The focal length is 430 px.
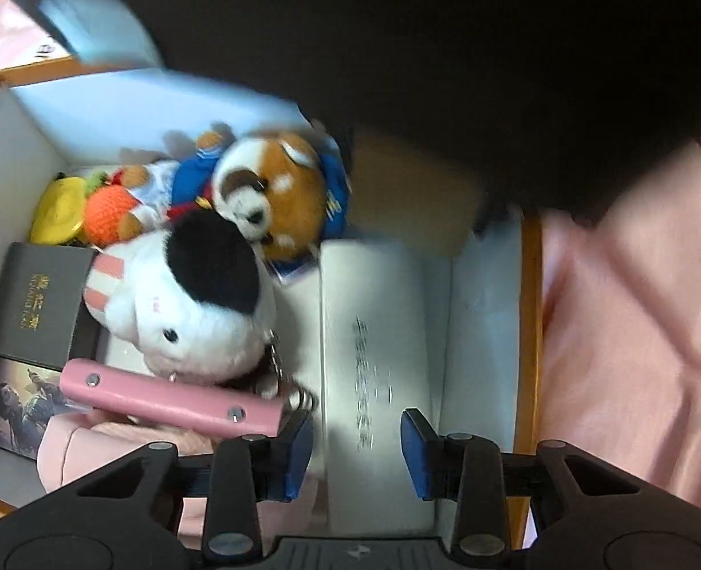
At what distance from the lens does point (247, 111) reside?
23.3cm

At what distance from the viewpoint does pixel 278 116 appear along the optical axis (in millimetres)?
235

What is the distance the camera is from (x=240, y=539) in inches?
2.30

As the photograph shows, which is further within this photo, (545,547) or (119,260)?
(119,260)

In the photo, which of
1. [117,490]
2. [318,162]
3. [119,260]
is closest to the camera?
[117,490]

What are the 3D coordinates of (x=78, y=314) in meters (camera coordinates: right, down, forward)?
(-0.148, 0.014, 0.199)

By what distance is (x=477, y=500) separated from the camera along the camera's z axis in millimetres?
70

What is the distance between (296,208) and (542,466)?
17.9 centimetres

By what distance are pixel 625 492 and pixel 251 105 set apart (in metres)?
0.246

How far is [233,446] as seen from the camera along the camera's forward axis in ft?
0.310

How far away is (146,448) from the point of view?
8.7cm

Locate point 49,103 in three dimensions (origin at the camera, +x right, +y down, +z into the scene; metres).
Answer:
(-0.195, -0.122, 0.208)

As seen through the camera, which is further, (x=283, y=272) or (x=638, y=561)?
(x=283, y=272)

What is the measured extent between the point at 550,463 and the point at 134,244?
214 mm

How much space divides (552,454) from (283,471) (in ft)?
0.216

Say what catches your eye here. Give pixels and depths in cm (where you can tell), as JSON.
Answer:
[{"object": "black-eared white plush", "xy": [202, 308]}, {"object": "glossy pink strap", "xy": [173, 400], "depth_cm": 18.0}, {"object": "dark grey booklet", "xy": [42, 302]}]

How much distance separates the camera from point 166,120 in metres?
0.234

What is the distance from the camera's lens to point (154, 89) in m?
0.211
